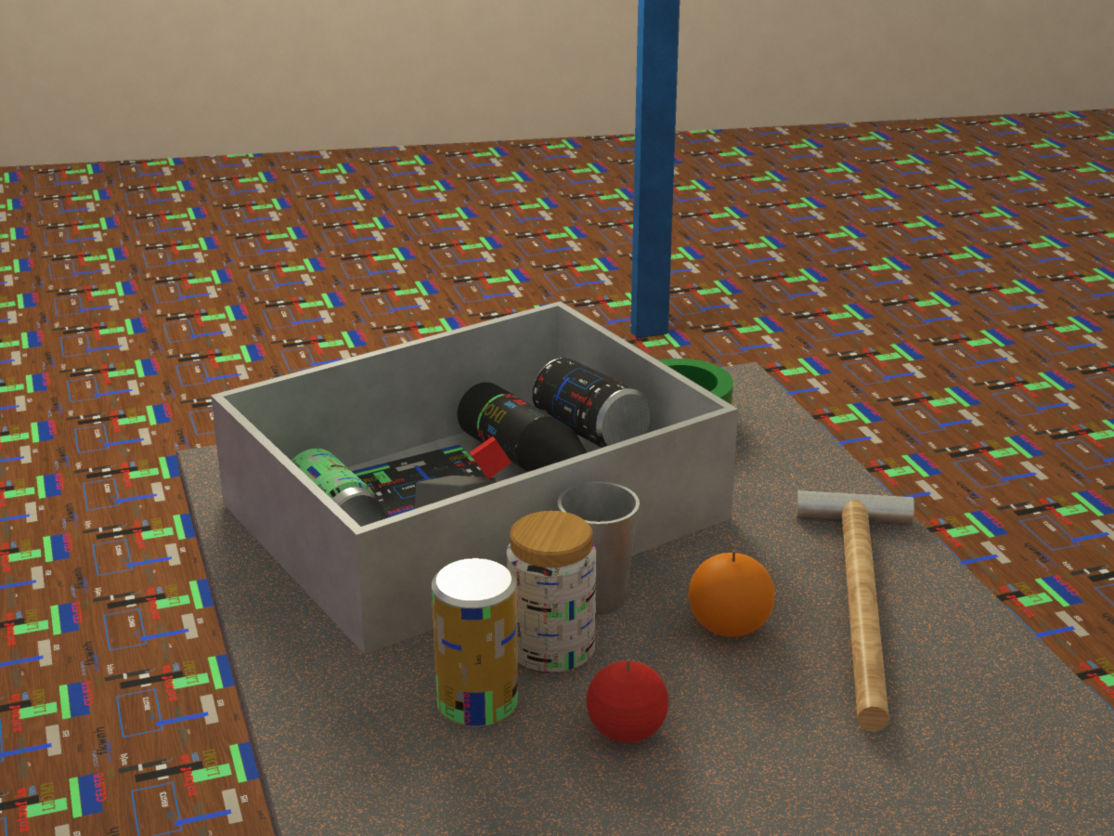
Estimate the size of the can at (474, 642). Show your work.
Physical span ≈ 13.3 cm
Edge pixels: (473, 559), (476, 726)
Apparent span = √((476 - 473)² + (726 - 559)²) = 167 px
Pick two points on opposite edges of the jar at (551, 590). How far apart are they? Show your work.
Physical span ≈ 13.4 cm
Edge pixels: (551, 511), (551, 672)
Apparent span = 672 - 511 = 161 px
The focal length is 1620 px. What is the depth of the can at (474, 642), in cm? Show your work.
Depth = focal length × physical span / apparent span = 1620 × 13.3 / 167 = 129.0 cm
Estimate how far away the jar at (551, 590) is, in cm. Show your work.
Depth = focal length × physical span / apparent span = 1620 × 13.4 / 161 = 134.8 cm
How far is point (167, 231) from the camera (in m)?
4.138
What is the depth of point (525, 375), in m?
1.740
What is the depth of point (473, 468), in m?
1.617
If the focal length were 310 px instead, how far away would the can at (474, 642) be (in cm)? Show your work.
Depth = focal length × physical span / apparent span = 310 × 13.3 / 167 = 24.7 cm
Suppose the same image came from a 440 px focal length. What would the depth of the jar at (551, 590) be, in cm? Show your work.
Depth = focal length × physical span / apparent span = 440 × 13.4 / 161 = 36.6 cm
